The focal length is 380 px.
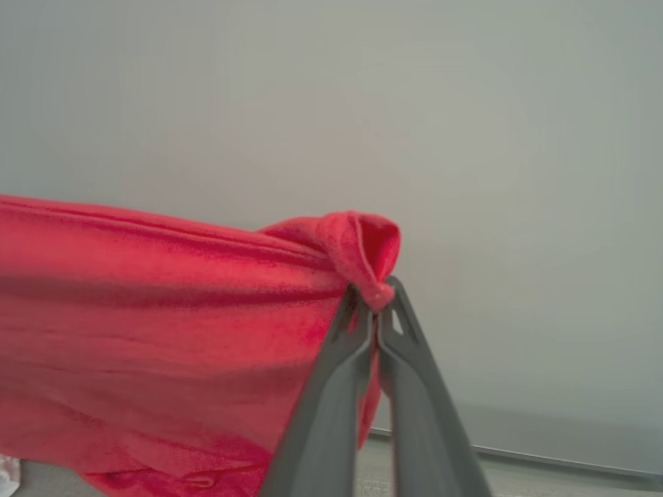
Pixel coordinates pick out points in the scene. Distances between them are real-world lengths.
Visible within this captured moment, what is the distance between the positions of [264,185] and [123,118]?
105mm

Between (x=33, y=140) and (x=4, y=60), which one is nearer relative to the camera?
(x=4, y=60)

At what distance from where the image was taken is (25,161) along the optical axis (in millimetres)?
309

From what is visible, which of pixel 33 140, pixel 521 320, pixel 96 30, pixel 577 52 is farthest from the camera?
pixel 521 320

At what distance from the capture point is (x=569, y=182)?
0.785ft

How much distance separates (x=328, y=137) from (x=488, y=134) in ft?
0.339

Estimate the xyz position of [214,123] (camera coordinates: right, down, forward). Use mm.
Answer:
(-79, -85, 258)

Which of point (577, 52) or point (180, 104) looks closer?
point (577, 52)

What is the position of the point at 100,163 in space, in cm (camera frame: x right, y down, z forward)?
(-17.7, -6.5, 29.8)

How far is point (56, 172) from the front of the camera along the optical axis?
31.1 centimetres

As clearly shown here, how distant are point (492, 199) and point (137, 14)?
9.88 inches

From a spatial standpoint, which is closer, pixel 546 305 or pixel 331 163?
pixel 331 163

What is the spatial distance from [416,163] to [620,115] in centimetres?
12.4

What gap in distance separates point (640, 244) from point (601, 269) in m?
0.034

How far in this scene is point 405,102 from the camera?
226mm

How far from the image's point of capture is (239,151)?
26.9 centimetres

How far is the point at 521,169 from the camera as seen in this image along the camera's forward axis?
0.240 metres

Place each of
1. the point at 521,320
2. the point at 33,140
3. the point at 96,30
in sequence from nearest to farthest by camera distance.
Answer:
the point at 96,30
the point at 33,140
the point at 521,320

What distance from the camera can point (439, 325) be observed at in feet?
1.199

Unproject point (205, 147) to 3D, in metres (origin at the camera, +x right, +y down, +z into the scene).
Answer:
(-0.089, -0.071, 0.271)

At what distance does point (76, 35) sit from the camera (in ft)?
0.770

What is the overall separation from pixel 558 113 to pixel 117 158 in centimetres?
30.7

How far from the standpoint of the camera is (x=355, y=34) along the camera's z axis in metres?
0.207
